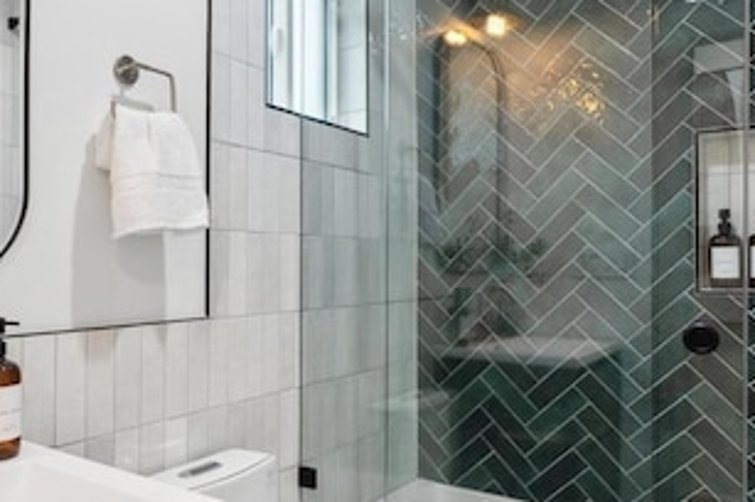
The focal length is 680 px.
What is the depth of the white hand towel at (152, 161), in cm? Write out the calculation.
Edge pixels: (121, 103), (121, 237)
Actual span ≈ 26.0 cm
Span in the image = 237 - 103 = 134 px
Distance from the camera = focal length * actual span / span in the image = 680 * 26.0 / 134 = 131.9 cm
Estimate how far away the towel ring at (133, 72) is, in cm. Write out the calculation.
Edge pixels: (112, 72), (177, 90)
Actual span ≈ 13.7 cm
Span in the image = sqrt((177 - 112)^2 + (90 - 72)^2) = 67 px
Distance from the camera = focal length * actual span / span in the image = 680 * 13.7 / 67 = 139.0 cm
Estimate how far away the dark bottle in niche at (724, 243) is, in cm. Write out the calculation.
Edge pixels: (724, 208), (724, 287)
Actual span ≈ 17.4 cm
Span in the image = 287 - 208 = 79 px
Distance from the camera = focal length * actual span / span in the image = 680 * 17.4 / 79 = 149.8 cm
